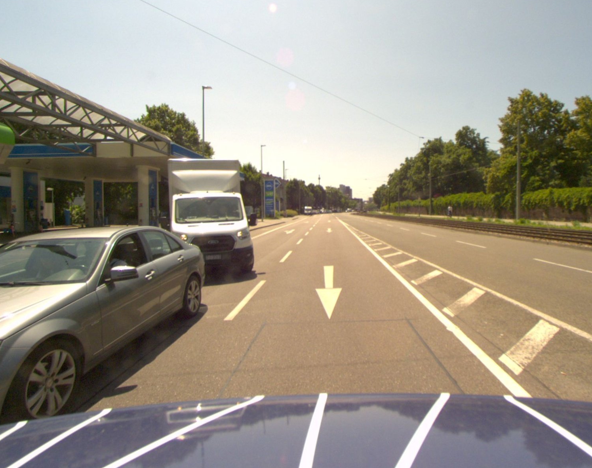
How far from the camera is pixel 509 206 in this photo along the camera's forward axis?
128ft

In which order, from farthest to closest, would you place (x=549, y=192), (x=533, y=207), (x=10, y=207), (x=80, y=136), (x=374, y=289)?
1. (x=533, y=207)
2. (x=549, y=192)
3. (x=10, y=207)
4. (x=80, y=136)
5. (x=374, y=289)

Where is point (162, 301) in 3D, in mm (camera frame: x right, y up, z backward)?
(-1642, -833, -4737)

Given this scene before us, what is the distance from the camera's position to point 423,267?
976cm

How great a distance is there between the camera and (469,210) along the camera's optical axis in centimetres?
5088

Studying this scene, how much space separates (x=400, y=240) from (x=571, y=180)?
39480mm

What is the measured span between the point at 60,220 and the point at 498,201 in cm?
5229

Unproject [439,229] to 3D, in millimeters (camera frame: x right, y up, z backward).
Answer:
(11046, 367, -26673)

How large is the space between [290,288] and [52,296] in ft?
15.8

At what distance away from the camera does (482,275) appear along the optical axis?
8374mm

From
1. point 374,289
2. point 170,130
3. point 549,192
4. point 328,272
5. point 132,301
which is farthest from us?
point 170,130

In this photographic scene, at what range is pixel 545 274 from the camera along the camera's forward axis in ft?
26.9

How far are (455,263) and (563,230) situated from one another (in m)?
16.8

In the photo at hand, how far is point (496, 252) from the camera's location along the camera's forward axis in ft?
41.3

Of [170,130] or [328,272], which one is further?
[170,130]

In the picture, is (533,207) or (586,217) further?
(533,207)

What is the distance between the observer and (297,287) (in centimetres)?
800

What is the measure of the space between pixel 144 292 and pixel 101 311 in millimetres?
703

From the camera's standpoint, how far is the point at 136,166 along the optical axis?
2565 centimetres

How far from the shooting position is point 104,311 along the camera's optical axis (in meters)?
3.64

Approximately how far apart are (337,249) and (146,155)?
13.3 metres

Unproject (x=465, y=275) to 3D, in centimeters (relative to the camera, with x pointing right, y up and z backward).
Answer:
(407, -99, -834)

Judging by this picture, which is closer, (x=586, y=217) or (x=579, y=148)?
(x=586, y=217)
